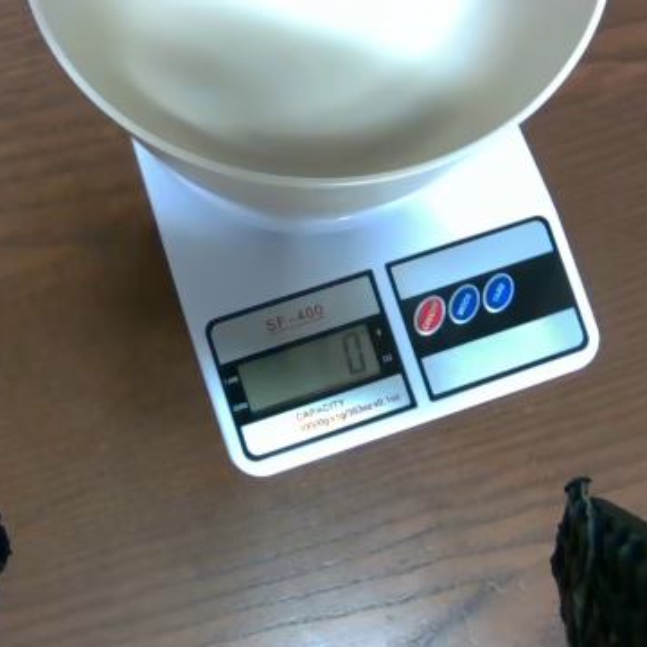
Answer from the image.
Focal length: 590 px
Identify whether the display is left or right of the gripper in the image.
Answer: Right.
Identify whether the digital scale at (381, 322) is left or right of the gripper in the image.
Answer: Right.
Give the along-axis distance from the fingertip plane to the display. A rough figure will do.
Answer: ~12 centimetres.
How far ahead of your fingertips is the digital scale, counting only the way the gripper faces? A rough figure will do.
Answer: ~13 centimetres.
